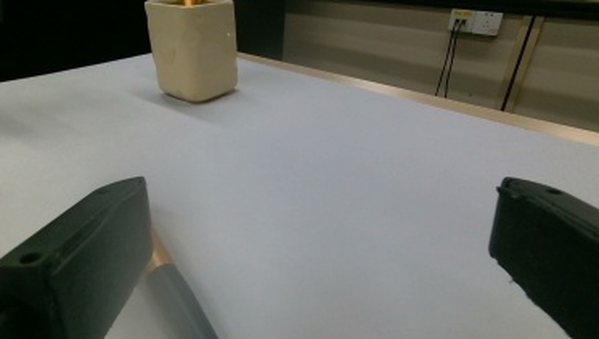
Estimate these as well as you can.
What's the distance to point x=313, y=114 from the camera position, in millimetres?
392 millimetres

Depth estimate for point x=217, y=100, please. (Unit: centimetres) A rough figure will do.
42 centimetres

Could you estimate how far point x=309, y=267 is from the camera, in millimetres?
202 millimetres

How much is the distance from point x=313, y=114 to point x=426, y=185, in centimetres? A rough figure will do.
16 centimetres

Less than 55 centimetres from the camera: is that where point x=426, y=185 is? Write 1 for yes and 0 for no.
1

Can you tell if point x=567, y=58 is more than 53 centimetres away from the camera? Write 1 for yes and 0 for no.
1

